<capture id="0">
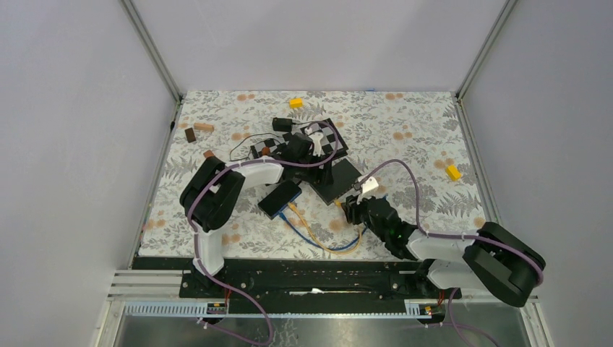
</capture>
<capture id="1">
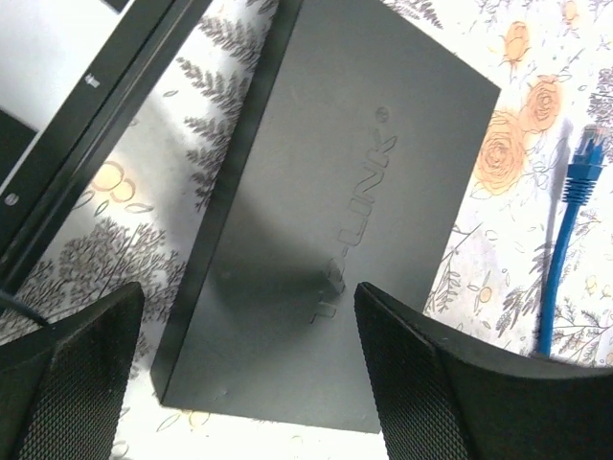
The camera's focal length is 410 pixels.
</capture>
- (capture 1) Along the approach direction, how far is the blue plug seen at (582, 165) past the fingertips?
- ~3.7 inches.
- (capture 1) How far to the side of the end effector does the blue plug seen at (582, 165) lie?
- 7.2 inches right.
